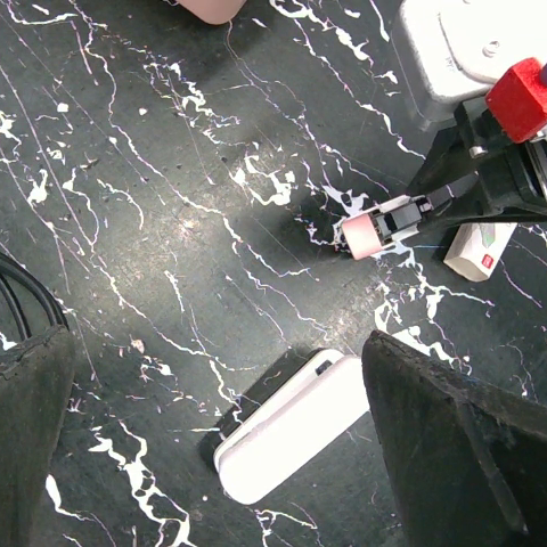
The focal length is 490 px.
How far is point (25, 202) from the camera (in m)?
0.295
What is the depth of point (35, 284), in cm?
28.2
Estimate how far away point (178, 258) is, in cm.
30.9
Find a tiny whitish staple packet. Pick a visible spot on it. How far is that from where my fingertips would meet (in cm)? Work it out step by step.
Where the fingertips would meet: pixel (216, 337), depth ≈ 14.9 cm
Tiny whitish staple packet: pixel (480, 242), depth ≈ 32.2 cm
Forward = object depth - fingertip depth = 32.2 - 14.9 = 17.3 cm
Right of the fingertips ≈ 17.1 cm
Down from the fingertips ≈ -4.1 cm
Distance = √(forward² + right² + down²) = √(17.3² + 17.1² + (-4.1)²) = 24.7 cm
